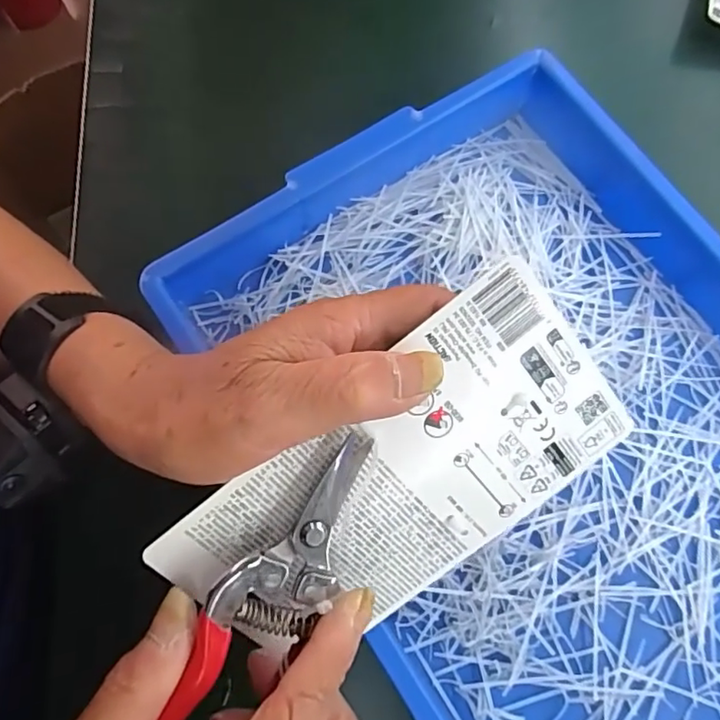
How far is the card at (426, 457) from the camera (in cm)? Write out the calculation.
Edge pixels: (196, 602), (555, 307)
True size ≈ 18.4 cm
Size in pixels = √((555 − 196)² + (602 − 307)²) = 465 px
Focal length ≈ 570 px
Depth = focal length × true size ÷ size in pixels = 570 × 18.4 ÷ 465 = 22.6 cm
